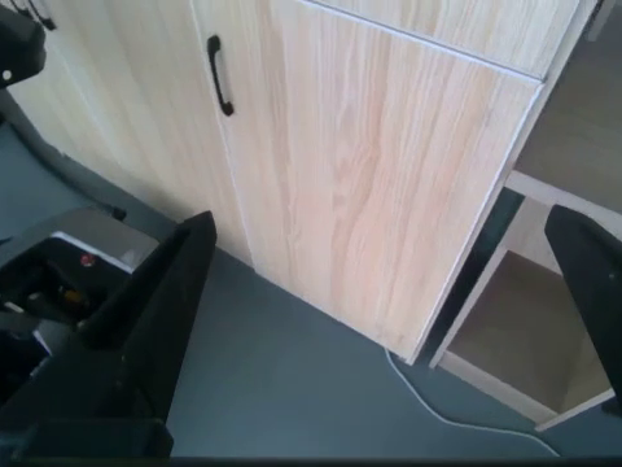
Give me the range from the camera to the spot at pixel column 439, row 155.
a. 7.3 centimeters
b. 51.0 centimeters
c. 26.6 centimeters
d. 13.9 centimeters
b. 51.0 centimeters
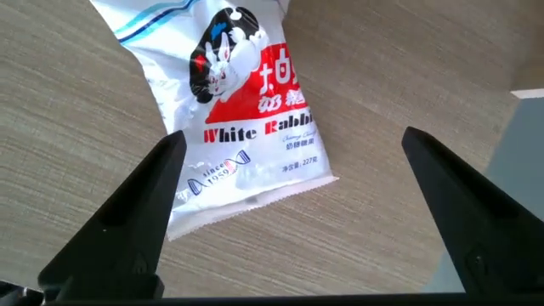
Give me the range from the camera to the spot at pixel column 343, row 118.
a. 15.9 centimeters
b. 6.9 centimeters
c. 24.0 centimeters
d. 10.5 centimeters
c. 24.0 centimeters
